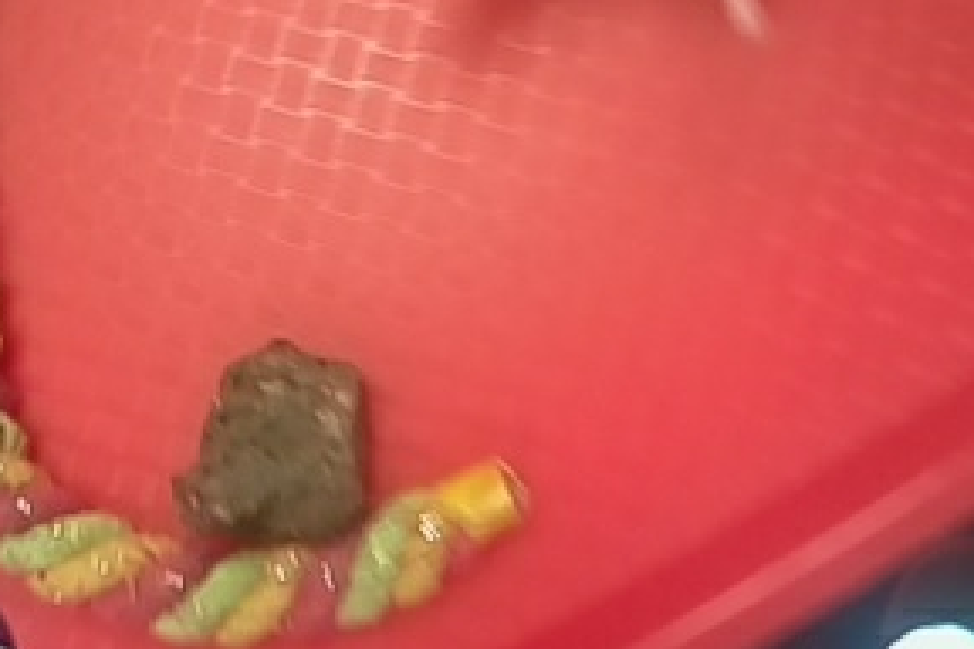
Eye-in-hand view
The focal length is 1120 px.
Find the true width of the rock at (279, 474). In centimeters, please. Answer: 2.9 centimeters
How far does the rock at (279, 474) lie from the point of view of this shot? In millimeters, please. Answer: 192 millimeters
